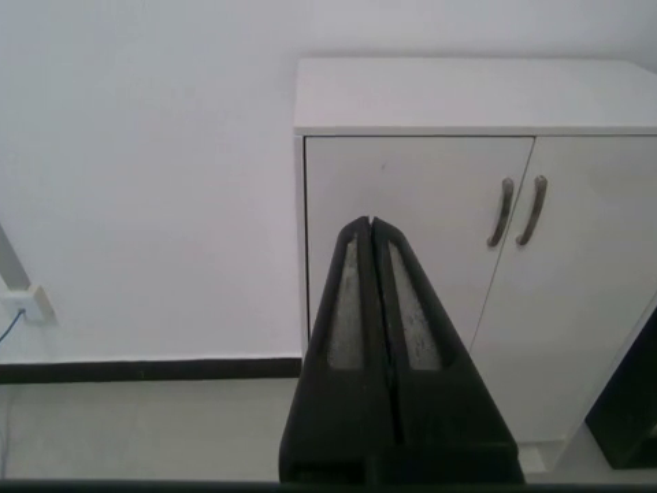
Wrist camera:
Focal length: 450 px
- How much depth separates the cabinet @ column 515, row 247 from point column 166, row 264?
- About 31.6 cm further away.
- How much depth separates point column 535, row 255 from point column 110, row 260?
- About 29.1 cm further away.
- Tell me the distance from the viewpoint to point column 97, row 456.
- Depth: 90.0 cm.
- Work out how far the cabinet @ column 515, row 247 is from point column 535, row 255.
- About 3.3 cm.
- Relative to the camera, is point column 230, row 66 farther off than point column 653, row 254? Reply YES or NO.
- YES.
